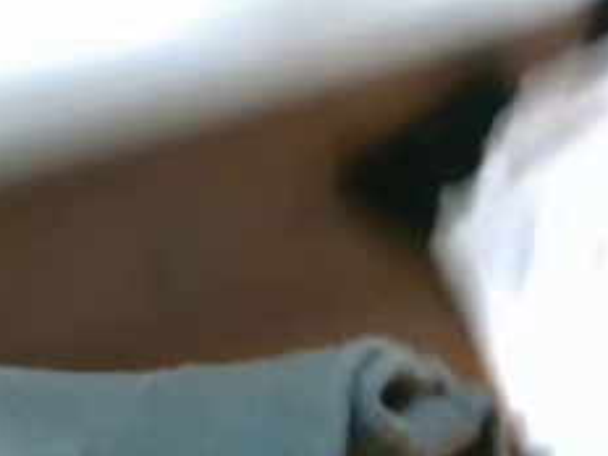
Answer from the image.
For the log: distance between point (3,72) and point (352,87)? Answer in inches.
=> 8
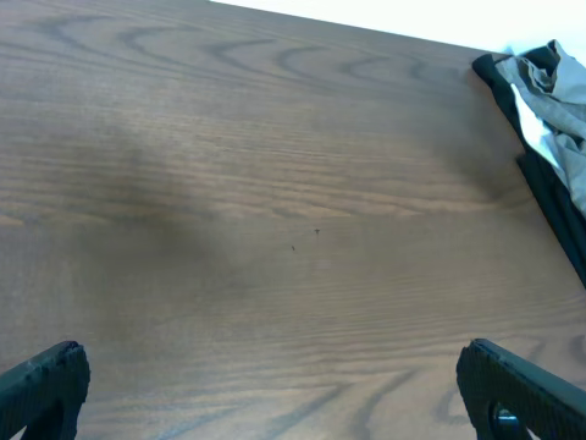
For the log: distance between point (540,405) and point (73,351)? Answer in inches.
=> 4
